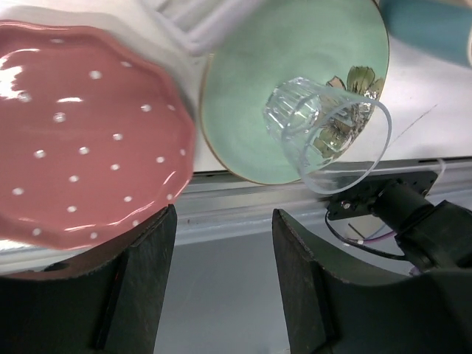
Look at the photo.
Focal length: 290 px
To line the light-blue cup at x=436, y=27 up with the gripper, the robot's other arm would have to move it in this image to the left.
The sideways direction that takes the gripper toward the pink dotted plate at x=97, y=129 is left.
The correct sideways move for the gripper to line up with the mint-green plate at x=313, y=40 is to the right.
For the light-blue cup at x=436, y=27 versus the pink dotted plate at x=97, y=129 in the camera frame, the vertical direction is up.
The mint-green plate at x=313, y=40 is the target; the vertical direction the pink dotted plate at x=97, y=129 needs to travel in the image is up.
